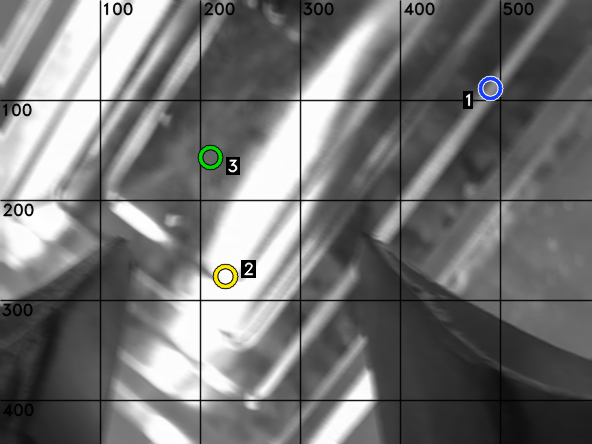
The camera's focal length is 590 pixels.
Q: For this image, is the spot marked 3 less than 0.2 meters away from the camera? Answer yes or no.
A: No
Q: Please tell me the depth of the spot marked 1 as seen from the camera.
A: About 0.271 meters
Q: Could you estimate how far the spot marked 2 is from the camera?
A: About 0.305 meters
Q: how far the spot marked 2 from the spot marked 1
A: About 0.157 meters
